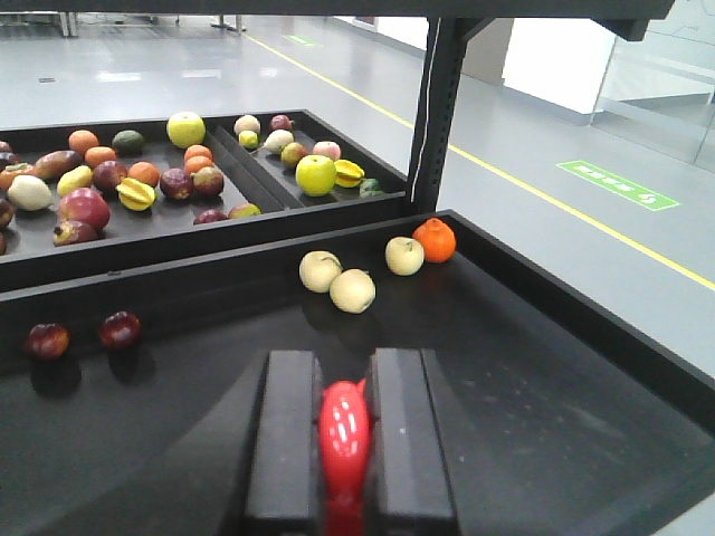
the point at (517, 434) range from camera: 31.7 inches
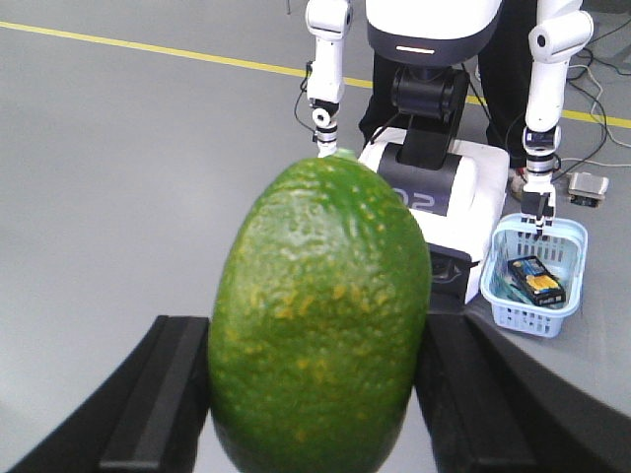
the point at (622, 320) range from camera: 54.9 inches
